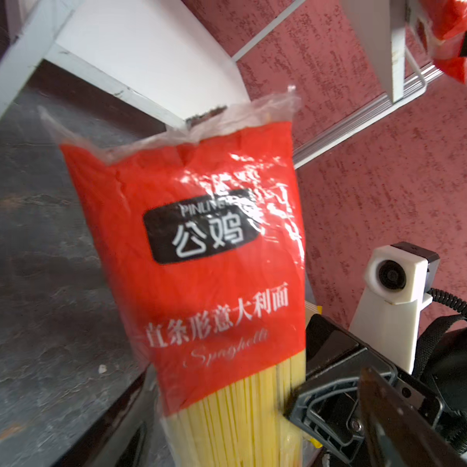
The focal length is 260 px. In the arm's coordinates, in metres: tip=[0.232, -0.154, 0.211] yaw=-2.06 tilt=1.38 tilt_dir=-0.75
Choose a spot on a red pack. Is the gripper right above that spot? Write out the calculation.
Red pack: at (210, 259)
Where the gripper would land: (178, 403)
Gap right in the picture ≈ -0.029 m, ignoring height (the point only appears right of the landing spot because of the viewpoint)
Gap up in the picture ≈ 0.033 m
Picture right, in the arm's axes = (cos(yaw), sin(yaw)) = (cos(-2.06), sin(-2.06)) = (-0.470, -0.883)
Picture up, in the arm's axes = (-sin(yaw), cos(yaw)) = (0.883, -0.470)
Move = gap right * picture right + gap up * picture up = -0.029 * (-0.470, -0.883) + 0.033 * (0.883, -0.470) = (0.043, 0.010) m
Goal = tip + move = (0.232, -0.154) + (0.043, 0.010) = (0.275, -0.144) m
Length of the move = sqrt(0.043^2 + 0.010^2) = 0.044 m
Lined up (within 0.02 m)? 0.044 >= 0.02, so no
